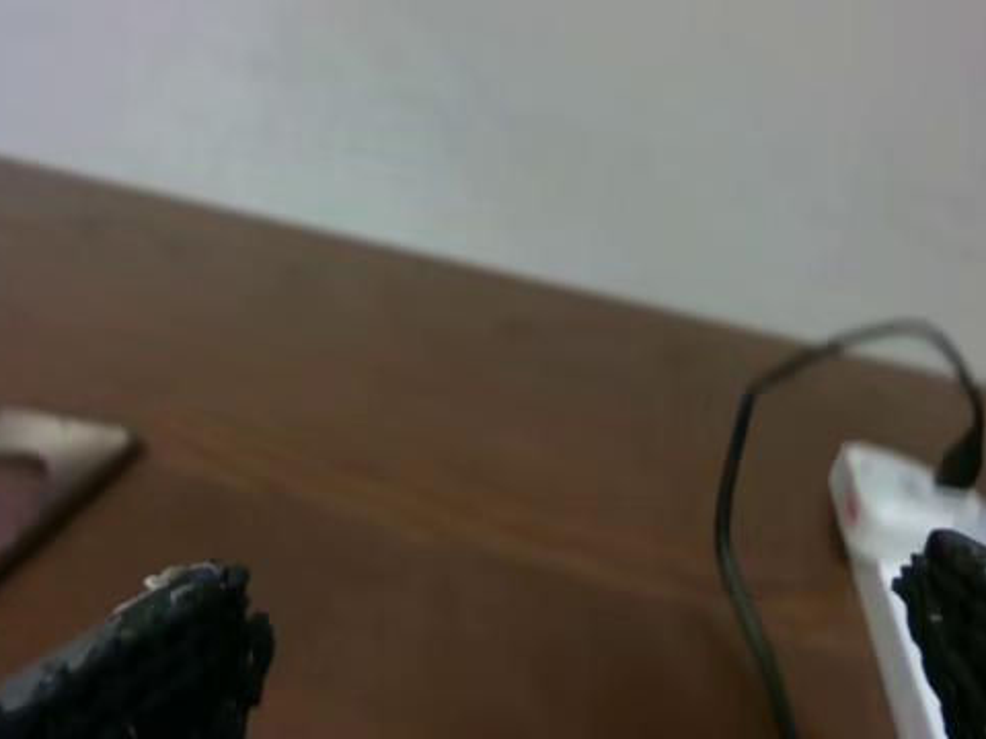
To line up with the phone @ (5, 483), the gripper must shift left.
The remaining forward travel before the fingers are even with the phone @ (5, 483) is 18.6 centimetres.
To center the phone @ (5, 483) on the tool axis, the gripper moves 26.2 centimetres left and 10.8 centimetres down.
